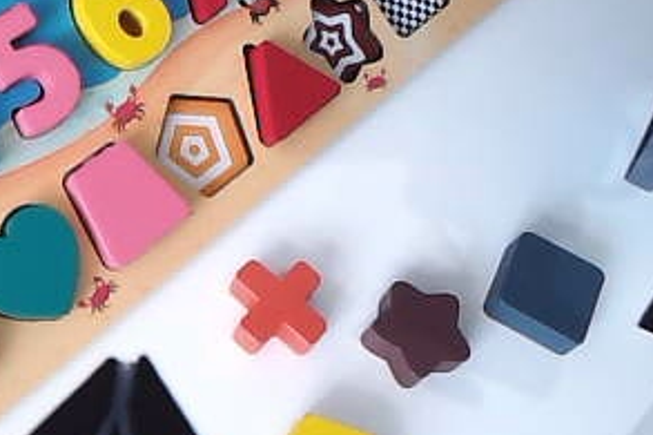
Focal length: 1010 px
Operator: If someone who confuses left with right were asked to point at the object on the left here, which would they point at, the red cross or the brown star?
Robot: the brown star
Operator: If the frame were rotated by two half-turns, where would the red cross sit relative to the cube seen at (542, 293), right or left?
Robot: left
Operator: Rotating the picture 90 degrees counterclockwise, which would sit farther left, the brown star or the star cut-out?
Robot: the star cut-out
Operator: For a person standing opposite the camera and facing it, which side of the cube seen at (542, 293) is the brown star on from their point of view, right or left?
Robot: right
